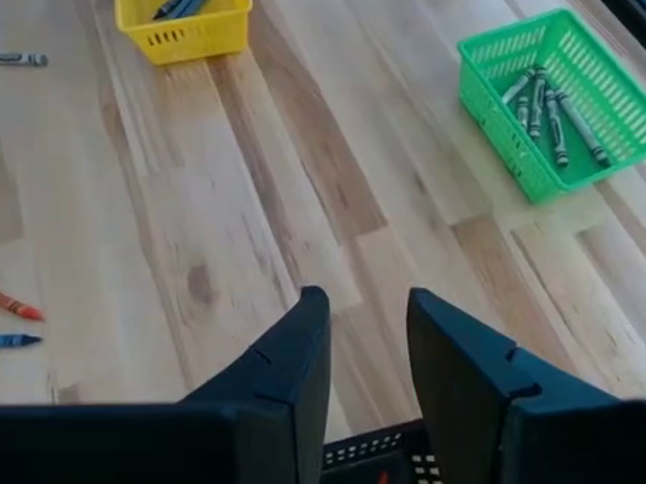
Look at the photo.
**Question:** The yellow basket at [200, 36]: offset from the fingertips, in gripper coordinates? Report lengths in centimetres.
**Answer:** 12.6 centimetres to the left, then 7.2 centimetres up, then 34.3 centimetres forward.

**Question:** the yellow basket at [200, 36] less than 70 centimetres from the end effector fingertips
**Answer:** Yes.

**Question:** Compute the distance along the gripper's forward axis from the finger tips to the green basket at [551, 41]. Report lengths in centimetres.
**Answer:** 34.9 centimetres.

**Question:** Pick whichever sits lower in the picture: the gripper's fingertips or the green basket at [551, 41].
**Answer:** The gripper's fingertips.

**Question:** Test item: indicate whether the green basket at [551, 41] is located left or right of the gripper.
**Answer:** Right.

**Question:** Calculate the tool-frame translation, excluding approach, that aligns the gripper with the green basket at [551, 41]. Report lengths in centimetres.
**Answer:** 18.7 centimetres to the right, then 6.8 centimetres up.

